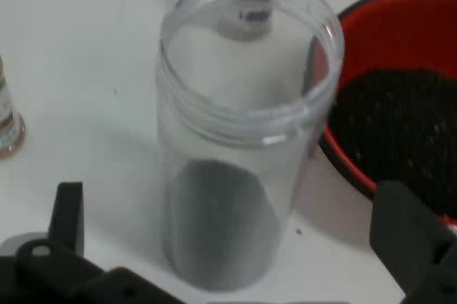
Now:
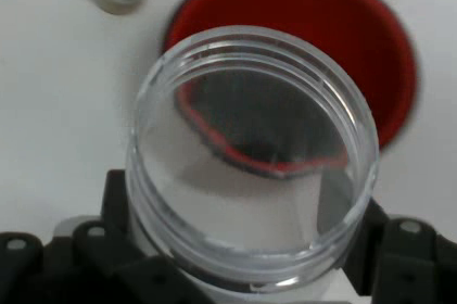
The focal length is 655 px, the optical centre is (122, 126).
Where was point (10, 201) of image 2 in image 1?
[127, 247]
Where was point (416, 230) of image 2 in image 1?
out of view
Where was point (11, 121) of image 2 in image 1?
[127, 157]
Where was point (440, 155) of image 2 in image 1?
out of view
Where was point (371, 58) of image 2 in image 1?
out of view
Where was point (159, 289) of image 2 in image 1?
on the gripper
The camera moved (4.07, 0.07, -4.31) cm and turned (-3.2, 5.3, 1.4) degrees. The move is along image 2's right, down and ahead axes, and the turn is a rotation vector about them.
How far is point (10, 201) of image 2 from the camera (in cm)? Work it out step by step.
In image 1: (127, 247)
Lens distortion: small
With the camera's turn undone = (127, 247) rotated by (3.2, -5.3, -1.4) degrees = (69, 210)
Disparity in x = 69 - 10 = 59 px
Pixels from centre = 69 - 122 = -53 px
Depth = (focal length · move right - pixels from centre · move ahead) / disparity = (655 · 4.07 - (-53) · (-4.31)) / 59 = (2665.85 - 228.43) / 59 = 2437.42 / 59 = 41.3 cm
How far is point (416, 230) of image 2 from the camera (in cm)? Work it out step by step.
In image 1: out of view, so can't triangulate
Depth by eye ≈ 15.2 cm
